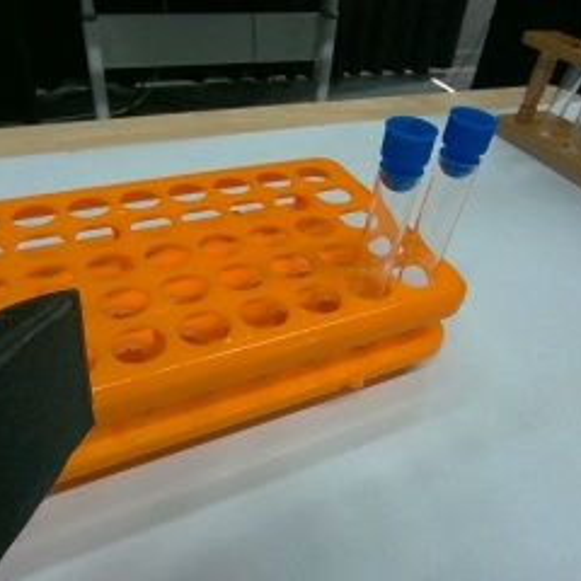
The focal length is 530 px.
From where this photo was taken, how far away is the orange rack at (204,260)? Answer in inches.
8.2
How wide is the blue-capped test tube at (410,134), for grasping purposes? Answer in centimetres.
1.4
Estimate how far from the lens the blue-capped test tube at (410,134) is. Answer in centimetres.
15.7
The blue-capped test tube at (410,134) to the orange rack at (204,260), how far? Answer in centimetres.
9.4
